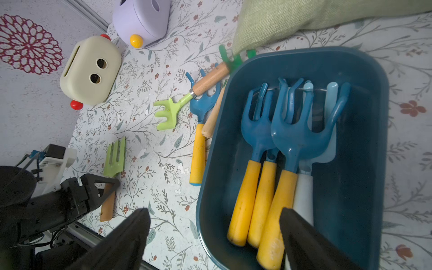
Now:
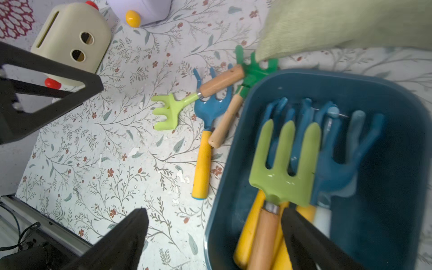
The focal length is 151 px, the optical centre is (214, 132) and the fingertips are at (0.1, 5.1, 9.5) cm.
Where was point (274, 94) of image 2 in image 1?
[254, 81]
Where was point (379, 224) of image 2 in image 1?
[355, 182]
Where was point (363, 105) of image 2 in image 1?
[334, 76]
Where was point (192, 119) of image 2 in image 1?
[189, 117]
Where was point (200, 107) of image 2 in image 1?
[195, 105]
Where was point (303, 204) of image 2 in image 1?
[285, 173]
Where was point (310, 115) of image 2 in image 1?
[285, 92]
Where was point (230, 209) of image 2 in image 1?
[224, 191]
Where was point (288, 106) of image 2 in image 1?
[267, 90]
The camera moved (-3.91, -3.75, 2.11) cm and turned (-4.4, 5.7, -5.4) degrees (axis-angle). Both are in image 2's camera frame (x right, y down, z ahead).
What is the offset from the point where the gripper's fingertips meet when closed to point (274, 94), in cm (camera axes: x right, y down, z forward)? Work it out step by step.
In image 1: (254, 81)
Lens distortion: small
Without the rotation = (254, 81) rotated by (4.4, -5.7, 5.4) degrees = (244, 72)
Shift in x = 244 - 274 = -30 px
Pixels from centre = 244 - 214 = 30 px
Depth = (focal length * move right - pixels from centre * move ahead) / shift = (151 * (-3.91) - 30 * 2.11) / (-30) = (-590.41 - 63.3) / (-30) = -653.71 / (-30) = 21.8 cm
Right of the camera ~ 8.7 cm
Down from the camera ~ -5.1 cm
Offset = (right, down, depth) - fingertips = (8.7, -5.1, 21.8) - (0.1, 5.1, 9.5) = (8.6, -10.2, 12.3) cm
Between the fingers? no
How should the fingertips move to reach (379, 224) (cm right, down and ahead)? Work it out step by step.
In image 1: (355, 182)
Lens distortion: small
Without the rotation = (355, 182) rotated by (4.4, -5.7, 5.4) degrees = (322, 177)
Shift in x = 322 - 379 = -57 px
Pixels from centre = 322 - 214 = 108 px
Depth = (focal length * move right - pixels from centre * move ahead) / shift = (151 * (-3.91) - 108 * 2.11) / (-57) = (-590.41 - 227.88) / (-57) = -818.29 / (-57) = 14.4 cm
Right of the camera ~ 15.7 cm
Down from the camera ~ 8.2 cm
Offset = (right, down, depth) - fingertips = (15.7, 8.2, 14.4) - (0.1, 5.1, 9.5) = (15.6, 3.1, 4.9) cm
Between the fingers? no
